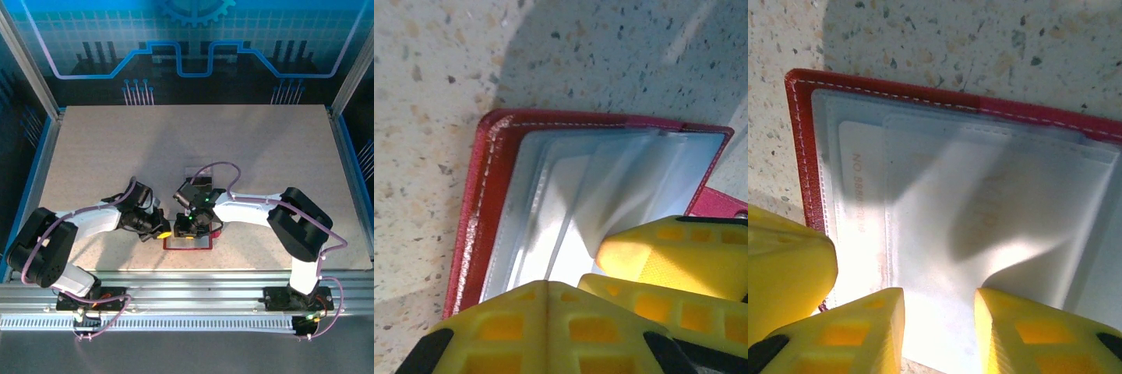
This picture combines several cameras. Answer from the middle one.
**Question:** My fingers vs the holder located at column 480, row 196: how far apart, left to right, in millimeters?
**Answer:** Left 17 millimeters.

